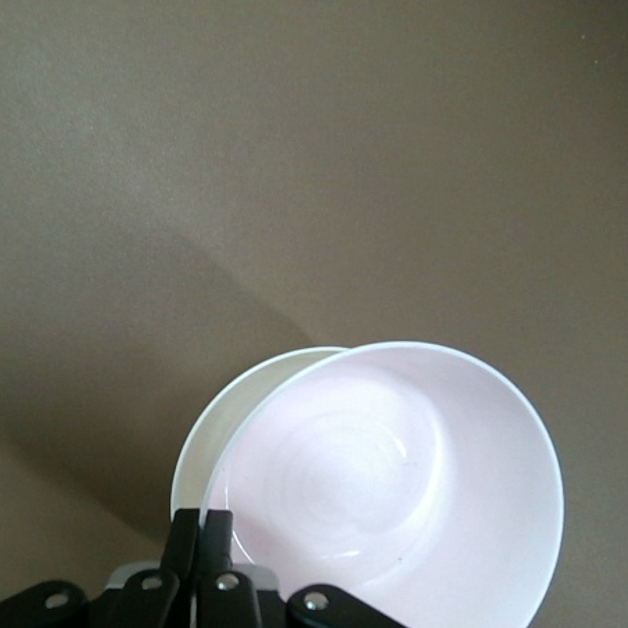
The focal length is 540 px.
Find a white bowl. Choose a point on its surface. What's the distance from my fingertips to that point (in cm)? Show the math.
Where the fingertips would meet: at (202, 541), depth ≈ 16.4 cm
White bowl: at (200, 433), depth ≈ 23.1 cm
Ahead = object depth - fingertip depth = 23.1 - 16.4 = 6.7 cm
Right of the fingertips ≈ -0.5 cm
Down from the fingertips ≈ -2.2 cm
Total distance = √(ahead² + right² + down²) = √(6.7² + (-0.5)² + (-2.2)²) = 7.1 cm
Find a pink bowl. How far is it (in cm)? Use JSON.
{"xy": [399, 485], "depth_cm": 19.8}
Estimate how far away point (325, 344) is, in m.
0.250
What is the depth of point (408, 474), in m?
0.198
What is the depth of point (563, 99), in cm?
26.0
